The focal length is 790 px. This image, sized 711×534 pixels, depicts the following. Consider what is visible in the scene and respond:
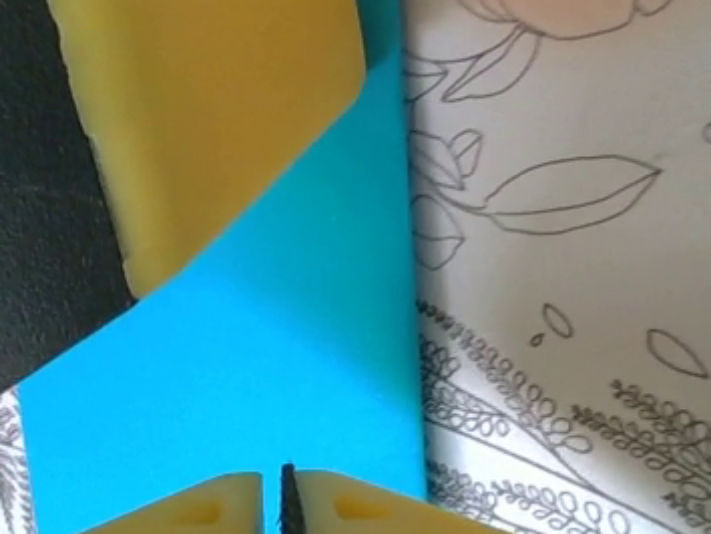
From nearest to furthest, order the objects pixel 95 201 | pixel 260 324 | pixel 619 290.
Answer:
pixel 95 201 → pixel 619 290 → pixel 260 324

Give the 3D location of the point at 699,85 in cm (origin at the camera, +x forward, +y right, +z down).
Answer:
(7.9, 3.3, -1.8)

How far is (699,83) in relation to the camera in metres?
0.08

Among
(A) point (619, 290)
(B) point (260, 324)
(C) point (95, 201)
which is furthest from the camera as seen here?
(B) point (260, 324)

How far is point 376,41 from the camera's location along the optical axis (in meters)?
0.10

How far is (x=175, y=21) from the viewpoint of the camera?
0.227 feet

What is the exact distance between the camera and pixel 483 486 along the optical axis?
11.3 centimetres

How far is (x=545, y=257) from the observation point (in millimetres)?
95

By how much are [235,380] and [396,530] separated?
57 mm

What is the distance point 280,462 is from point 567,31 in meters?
0.08

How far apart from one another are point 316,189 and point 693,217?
0.05 meters

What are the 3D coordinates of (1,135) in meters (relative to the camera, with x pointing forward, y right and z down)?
(0.063, -0.030, -0.011)

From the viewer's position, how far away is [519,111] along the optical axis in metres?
0.09

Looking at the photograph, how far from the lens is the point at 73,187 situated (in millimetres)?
67

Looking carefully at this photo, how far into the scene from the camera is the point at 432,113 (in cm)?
9.8

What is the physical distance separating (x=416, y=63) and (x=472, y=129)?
11 millimetres

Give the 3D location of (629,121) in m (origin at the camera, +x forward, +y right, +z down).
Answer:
(0.084, 0.028, -0.015)

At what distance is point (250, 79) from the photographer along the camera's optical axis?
0.08 meters

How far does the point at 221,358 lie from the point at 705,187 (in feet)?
0.25

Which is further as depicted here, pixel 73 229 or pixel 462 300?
pixel 462 300

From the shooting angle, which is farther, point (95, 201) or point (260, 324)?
point (260, 324)

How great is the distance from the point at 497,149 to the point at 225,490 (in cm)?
4.9

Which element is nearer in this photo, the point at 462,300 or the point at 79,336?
the point at 79,336
